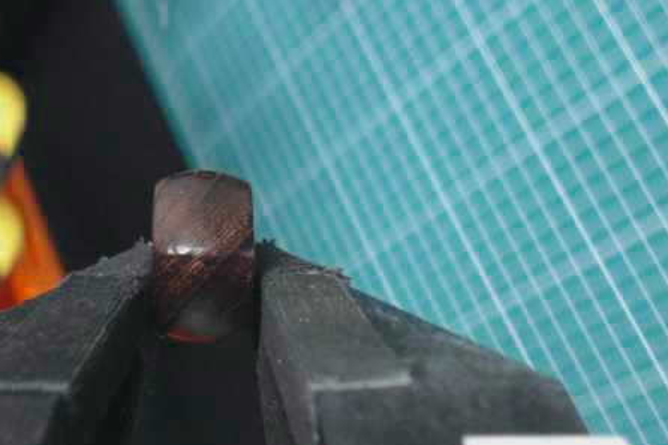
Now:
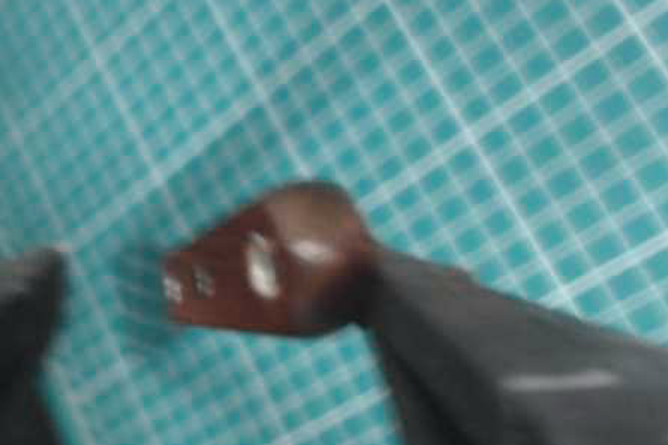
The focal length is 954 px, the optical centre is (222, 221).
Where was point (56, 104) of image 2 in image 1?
[215, 20]
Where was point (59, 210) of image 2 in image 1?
[221, 99]
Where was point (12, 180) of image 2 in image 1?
[187, 74]
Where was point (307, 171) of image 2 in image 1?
[378, 65]
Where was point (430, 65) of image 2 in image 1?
out of view
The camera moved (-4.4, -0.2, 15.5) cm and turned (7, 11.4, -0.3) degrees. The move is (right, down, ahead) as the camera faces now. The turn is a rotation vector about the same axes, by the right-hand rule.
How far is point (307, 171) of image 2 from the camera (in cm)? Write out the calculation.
Match in image 1: (378, 65)
Lens distortion: small
Without the rotation = (378, 65) rotated by (-7, -11.4, 0.3) degrees = (186, 185)
Parallax in x = 186 - 307 = -121 px
Pixels from centre = 186 - 222 = -36 px
Depth = (focal length * move right - pixels from centre * move ahead) / parallax = (954 * (-4.4) - (-36) * 15.5) / (-121) = (-4197.6 - (-558)) / (-121) = -3639.6 / (-121) = 30.1 cm
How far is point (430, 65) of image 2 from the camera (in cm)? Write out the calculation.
Match in image 1: out of view, so can't triangulate
Estimated depth ≈ 27.7 cm
